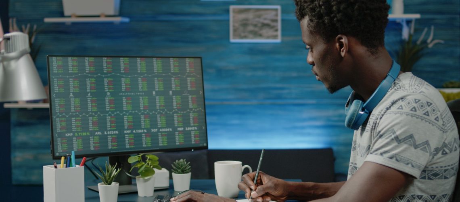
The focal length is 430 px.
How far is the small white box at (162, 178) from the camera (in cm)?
170.7
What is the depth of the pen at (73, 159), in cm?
133.2
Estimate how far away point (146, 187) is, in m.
1.562
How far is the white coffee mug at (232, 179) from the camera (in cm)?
156.0
